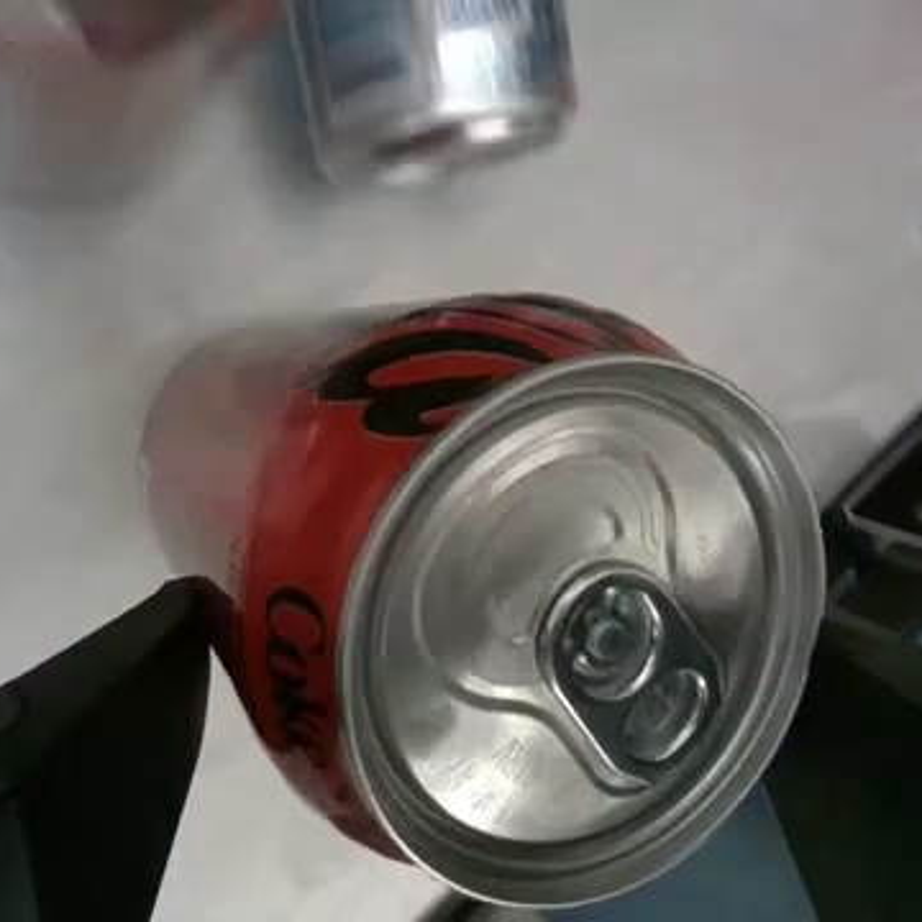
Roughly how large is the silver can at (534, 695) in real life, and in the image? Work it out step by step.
Actual size ≈ 5.2 cm
Endpoints: (423, 863), (737, 392)
Size in the image = √((737 - 423)² + (863 - 392)²) = 566 px
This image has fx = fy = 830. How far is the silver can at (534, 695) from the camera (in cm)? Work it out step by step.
Distance = focal length × actual size / size in the image = 830 × 5.2 / 566 = 7.6 cm
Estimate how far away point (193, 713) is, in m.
0.095
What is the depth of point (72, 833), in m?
0.068
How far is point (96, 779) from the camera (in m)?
0.072
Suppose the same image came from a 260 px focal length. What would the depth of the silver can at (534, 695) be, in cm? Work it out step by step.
Distance = focal length × actual size / size in the image = 260 × 5.2 / 566 = 2.4 cm
